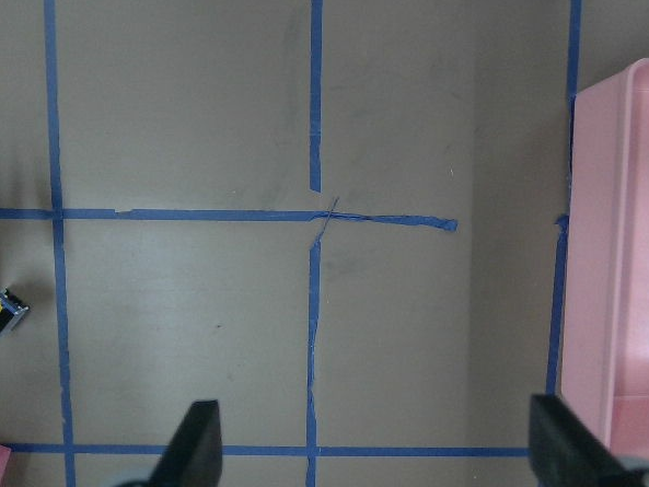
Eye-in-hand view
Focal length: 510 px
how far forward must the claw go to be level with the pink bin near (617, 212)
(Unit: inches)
9 inches.
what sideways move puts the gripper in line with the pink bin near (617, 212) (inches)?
8 inches right.
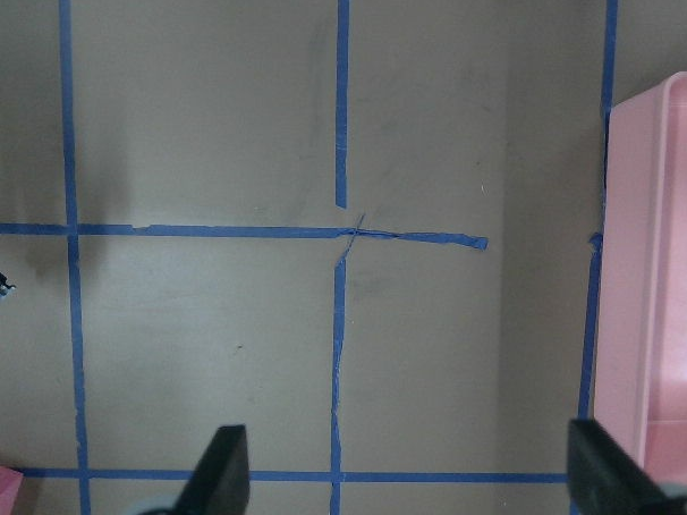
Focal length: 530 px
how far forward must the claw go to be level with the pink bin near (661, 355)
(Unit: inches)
13 inches.
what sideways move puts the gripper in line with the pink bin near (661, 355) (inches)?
10 inches right.
